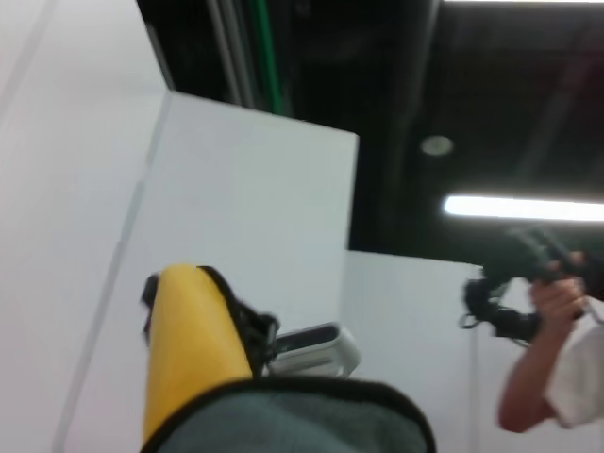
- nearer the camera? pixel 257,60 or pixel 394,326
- Pixel 394,326
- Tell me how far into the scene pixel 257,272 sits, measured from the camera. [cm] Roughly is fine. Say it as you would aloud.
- Ninety-six centimetres
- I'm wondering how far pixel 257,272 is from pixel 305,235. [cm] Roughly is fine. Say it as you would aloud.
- Twelve centimetres
